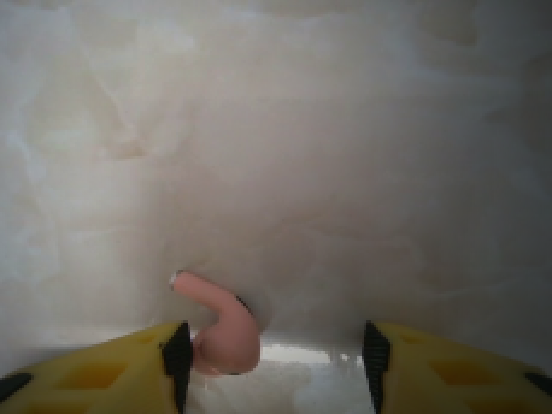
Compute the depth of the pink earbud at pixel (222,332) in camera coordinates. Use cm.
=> 9.2 cm.
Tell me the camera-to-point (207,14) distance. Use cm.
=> 8.3 cm.
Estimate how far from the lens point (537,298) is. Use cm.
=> 8.6 cm.
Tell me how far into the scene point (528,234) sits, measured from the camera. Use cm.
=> 8.3 cm.
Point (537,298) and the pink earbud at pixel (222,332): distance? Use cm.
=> 8.2 cm.
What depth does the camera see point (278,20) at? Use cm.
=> 8.2 cm.
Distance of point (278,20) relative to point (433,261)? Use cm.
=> 7.2 cm.
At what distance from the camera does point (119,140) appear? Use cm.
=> 9.2 cm.
